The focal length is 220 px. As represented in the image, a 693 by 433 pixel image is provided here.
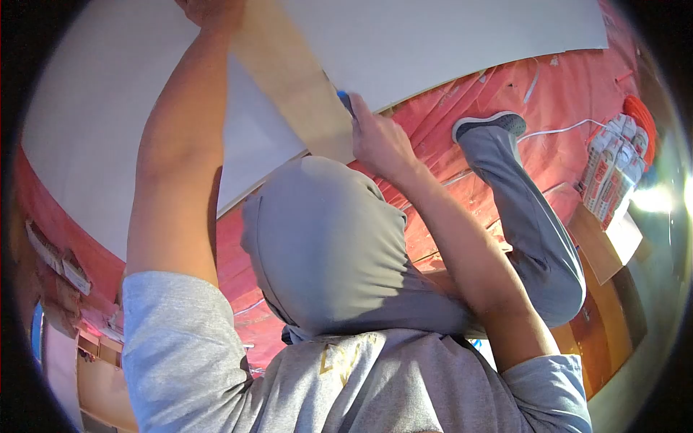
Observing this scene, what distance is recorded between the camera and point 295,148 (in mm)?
483

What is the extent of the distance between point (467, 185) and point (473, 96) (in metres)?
0.32

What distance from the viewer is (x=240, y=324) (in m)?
1.23

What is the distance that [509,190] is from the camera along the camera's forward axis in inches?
14.92

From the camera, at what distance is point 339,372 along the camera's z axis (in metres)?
0.17

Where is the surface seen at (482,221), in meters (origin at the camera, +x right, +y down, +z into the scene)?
(0.579, -0.012, 0.833)

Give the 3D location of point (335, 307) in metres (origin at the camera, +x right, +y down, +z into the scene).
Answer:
(-0.012, 0.081, 0.206)

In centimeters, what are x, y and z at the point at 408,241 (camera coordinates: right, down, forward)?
(25.9, 7.6, 93.2)

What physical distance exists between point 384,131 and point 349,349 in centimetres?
28.6

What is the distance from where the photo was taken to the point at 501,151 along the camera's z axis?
0.39m

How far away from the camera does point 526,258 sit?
0.32m

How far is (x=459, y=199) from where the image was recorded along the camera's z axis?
28.18 inches

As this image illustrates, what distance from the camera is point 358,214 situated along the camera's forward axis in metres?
0.17

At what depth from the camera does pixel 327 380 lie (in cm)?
14.9

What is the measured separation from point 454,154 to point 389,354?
1.843 ft

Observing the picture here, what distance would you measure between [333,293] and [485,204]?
827 millimetres
